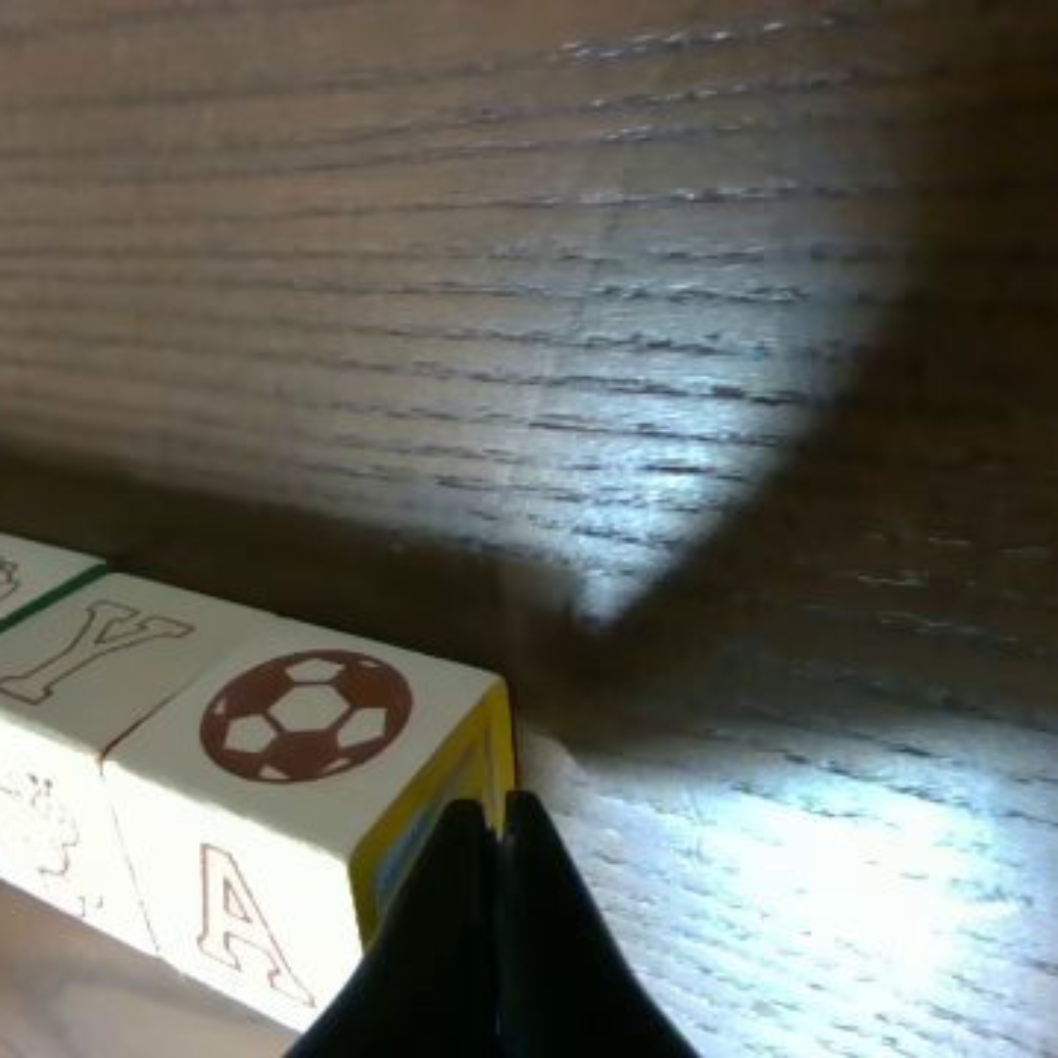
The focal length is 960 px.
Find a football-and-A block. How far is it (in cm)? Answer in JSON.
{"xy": [192, 759], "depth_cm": 9.2}
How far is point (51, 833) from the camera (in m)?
0.103
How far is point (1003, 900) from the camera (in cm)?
8.3
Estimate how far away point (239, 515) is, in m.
0.111
